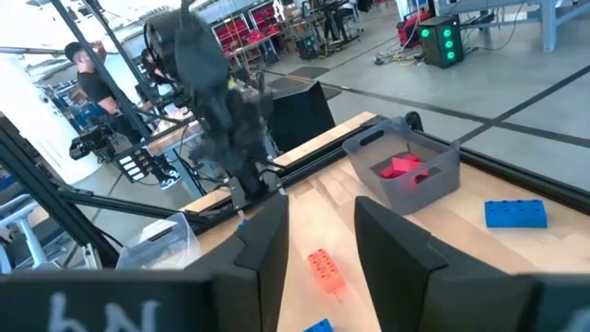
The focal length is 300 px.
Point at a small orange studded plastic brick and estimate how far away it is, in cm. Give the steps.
Location: (324, 267)
Edge pixels: (315, 276), (335, 265)
Span in pixels = √((335 − 315)² + (276 − 265)²) = 23 px
Physical span ≈ 3.3 cm
Distance from the camera = focal length × physical span / span in pixels = 300 × 3.3 / 23 = 43.0 cm
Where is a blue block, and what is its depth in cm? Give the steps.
Location: (509, 213)
Edge pixels: (516, 200), (516, 227)
Span in pixels = 227 − 200 = 27 px
Physical span ≈ 3.5 cm
Distance from the camera = focal length × physical span / span in pixels = 300 × 3.5 / 27 = 38.9 cm
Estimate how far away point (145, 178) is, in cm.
190.6
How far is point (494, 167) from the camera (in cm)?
47.6
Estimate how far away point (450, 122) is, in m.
2.284
